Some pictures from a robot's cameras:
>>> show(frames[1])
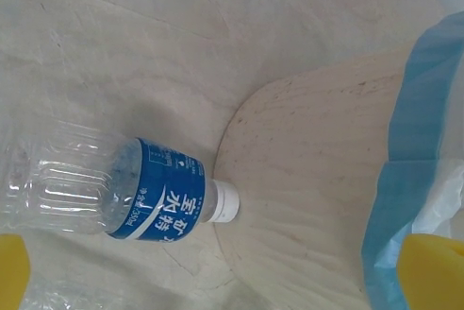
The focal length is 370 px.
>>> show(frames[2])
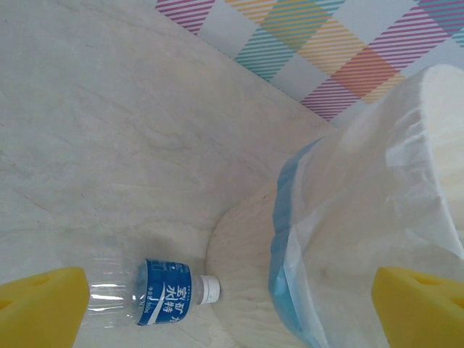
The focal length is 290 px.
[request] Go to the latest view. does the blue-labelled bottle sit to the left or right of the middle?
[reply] Left.
